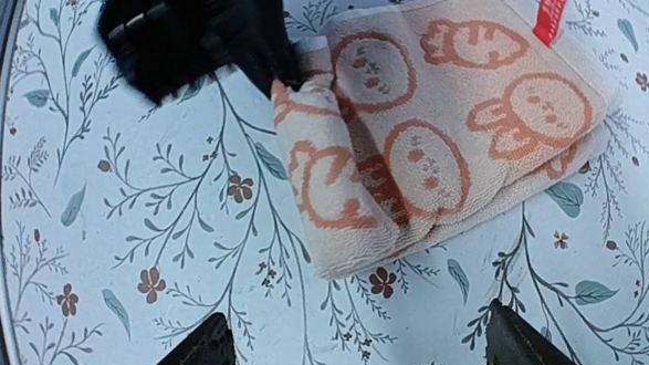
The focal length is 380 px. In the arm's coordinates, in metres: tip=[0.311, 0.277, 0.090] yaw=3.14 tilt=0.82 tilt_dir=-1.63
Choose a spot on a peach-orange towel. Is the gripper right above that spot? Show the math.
Peach-orange towel: pixel (433, 116)
Where the gripper would land: (350, 310)
Offset right in the picture ~ 0.045 m
Offset up in the picture ~ 0.096 m
Picture right, in the arm's axes = (cos(yaw), sin(yaw)) = (cos(3.14), sin(3.14)) = (-1.000, 0.002)
Picture up, in the arm's axes = (-sin(yaw), cos(yaw)) = (-0.002, -1.000)
Move = offset right * picture right + offset up * picture up = 0.045 * (-1.000, 0.002) + 0.096 * (-0.002, -1.000) = (-0.045, -0.096) m
New position = tip + move = (0.311, 0.277) + (-0.045, -0.096) = (0.266, 0.181) m
Length of the move = sqrt((-0.045)**2 + (-0.096)**2) = 0.106 m
Lined up (within 0.02 m)? 0.106 >= 0.02, so no
